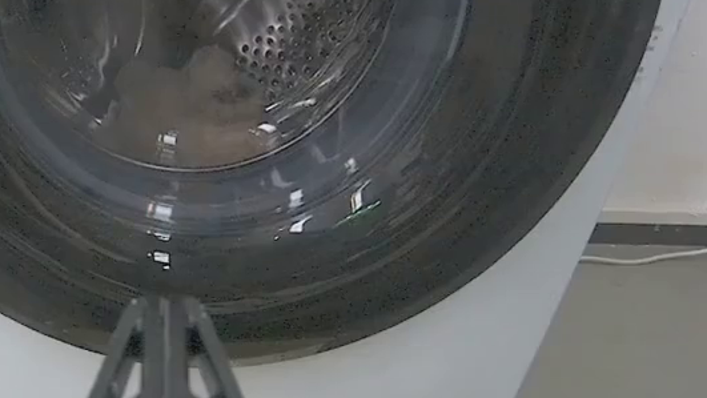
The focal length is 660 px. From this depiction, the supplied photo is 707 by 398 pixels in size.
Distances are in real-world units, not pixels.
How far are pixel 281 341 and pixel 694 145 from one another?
98.9 cm

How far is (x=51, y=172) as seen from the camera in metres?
0.428

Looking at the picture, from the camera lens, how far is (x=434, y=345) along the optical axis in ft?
1.907

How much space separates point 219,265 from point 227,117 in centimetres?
11.1

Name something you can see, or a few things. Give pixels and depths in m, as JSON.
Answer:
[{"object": "steel drum", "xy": [310, 28], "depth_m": 0.468}]

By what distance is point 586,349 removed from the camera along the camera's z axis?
1.007 metres

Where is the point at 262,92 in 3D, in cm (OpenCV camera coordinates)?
(-6.5, -7.7, 48.1)

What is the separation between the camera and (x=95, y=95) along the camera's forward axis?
1.465 feet

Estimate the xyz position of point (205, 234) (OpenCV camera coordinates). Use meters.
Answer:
(-0.106, 0.026, 0.470)

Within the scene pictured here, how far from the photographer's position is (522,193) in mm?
463

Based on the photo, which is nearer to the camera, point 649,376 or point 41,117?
point 41,117

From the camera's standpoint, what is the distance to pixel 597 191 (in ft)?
1.769

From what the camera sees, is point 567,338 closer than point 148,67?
No

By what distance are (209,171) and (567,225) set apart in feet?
0.900

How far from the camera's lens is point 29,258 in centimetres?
41.1

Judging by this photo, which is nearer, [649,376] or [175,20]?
[175,20]

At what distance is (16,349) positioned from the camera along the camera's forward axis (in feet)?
1.567

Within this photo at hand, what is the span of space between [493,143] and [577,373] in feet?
2.026
